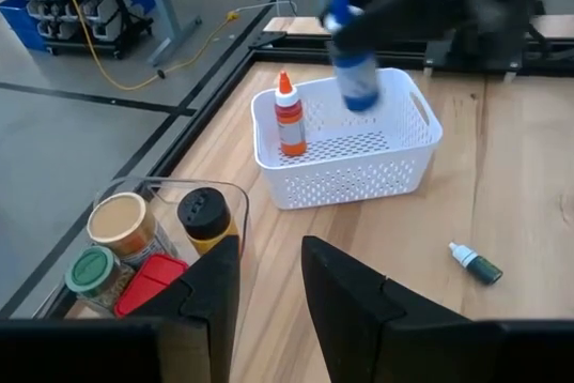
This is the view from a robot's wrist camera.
Sideways bump of the orange-capped bottle at (291, 113) with the gripper: leading edge is right or left, camera view?
Answer: right
If the orange-capped bottle at (291, 113) is the target, is a leftward correction in the camera view the wrong move?
Answer: yes
